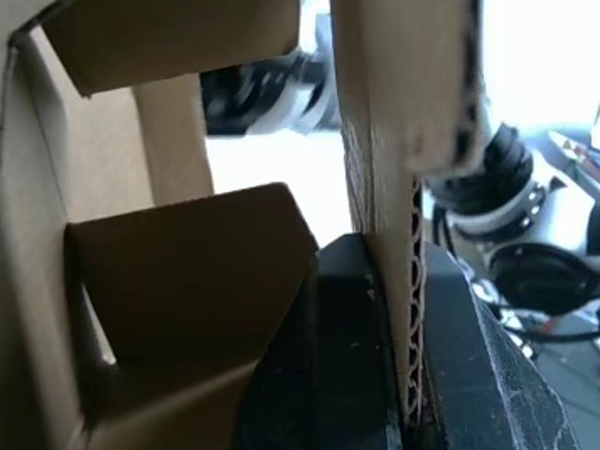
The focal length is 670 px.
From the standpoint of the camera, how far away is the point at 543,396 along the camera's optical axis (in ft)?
0.22

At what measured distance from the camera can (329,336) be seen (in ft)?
0.23

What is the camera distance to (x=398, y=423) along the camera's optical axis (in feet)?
0.21

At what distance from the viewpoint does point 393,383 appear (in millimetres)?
68

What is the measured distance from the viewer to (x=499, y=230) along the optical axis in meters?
0.40

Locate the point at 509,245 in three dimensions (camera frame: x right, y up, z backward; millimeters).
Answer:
(128, -12, -403)

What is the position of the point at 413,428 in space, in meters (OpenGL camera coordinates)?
(0.011, -0.020, -0.067)

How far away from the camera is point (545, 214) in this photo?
1.301 ft

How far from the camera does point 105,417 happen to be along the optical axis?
0.538ft

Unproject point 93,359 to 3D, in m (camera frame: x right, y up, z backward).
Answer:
(-0.054, -0.035, -0.175)

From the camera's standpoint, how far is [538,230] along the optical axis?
39.6 centimetres

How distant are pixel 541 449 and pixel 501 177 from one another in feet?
1.12

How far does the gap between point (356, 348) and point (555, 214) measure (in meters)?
0.36

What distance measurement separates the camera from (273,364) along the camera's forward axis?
70 mm

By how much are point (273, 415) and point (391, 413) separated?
11 mm
